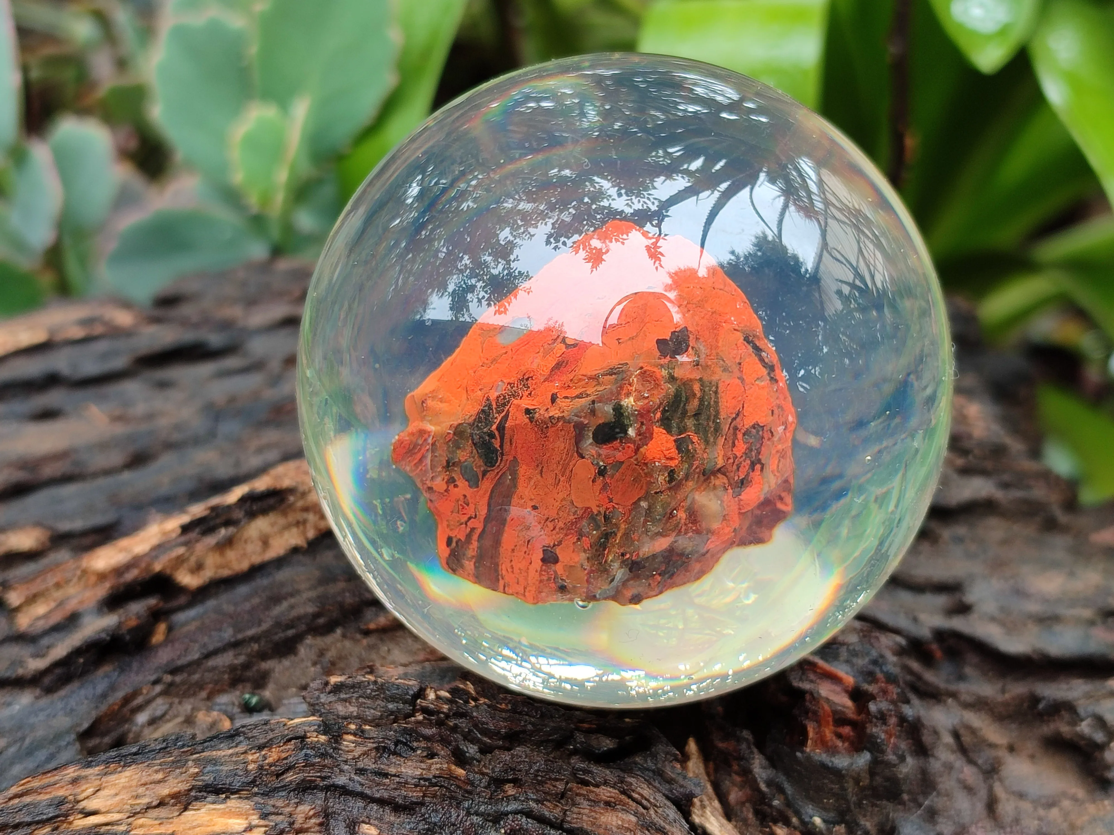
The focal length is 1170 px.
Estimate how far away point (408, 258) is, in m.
0.122
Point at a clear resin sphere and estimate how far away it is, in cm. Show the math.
Pixel: (624, 381)
Edges: (312, 466), (940, 296)
Span in the image = √((940 - 312)² + (466 - 296)²) = 651 px
Real span ≈ 6.8 cm
Depth = focal length × real span / span in the image = 1170 × 6.8 / 651 = 12.2 cm
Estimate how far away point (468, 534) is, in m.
0.122
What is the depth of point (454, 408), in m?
0.120
